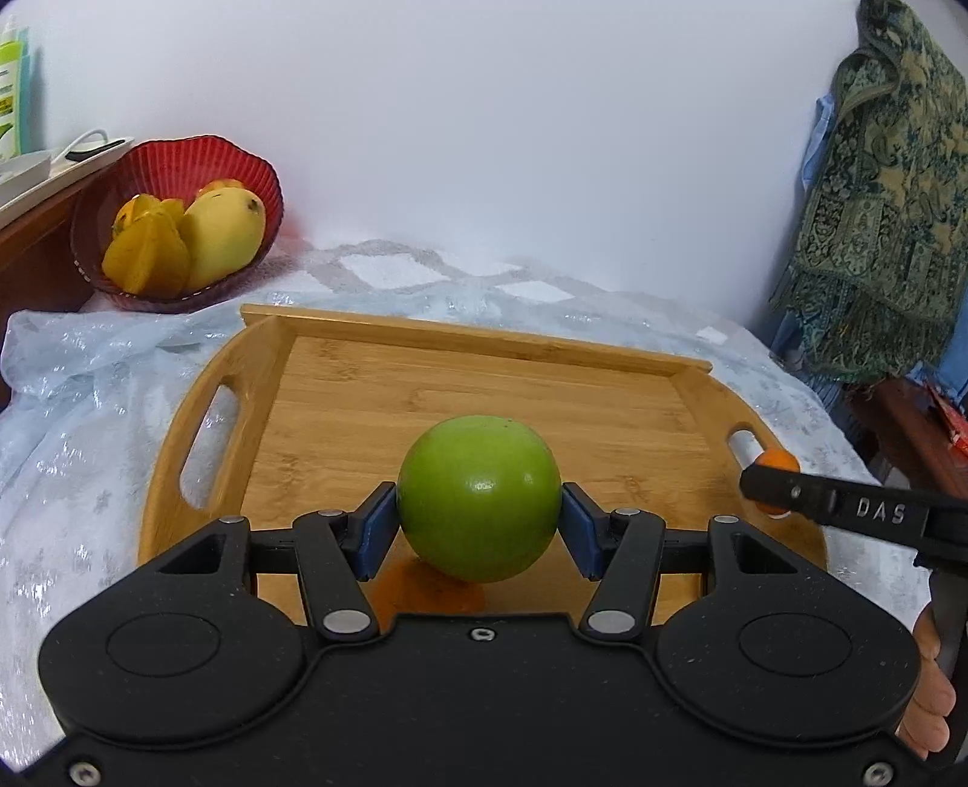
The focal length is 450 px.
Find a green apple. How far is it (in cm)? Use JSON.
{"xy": [478, 487], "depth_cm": 12.5}
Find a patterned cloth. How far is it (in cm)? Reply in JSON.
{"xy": [862, 293], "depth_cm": 45.9}
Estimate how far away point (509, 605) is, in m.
0.185
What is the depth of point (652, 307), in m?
0.551
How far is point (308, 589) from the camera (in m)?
0.069
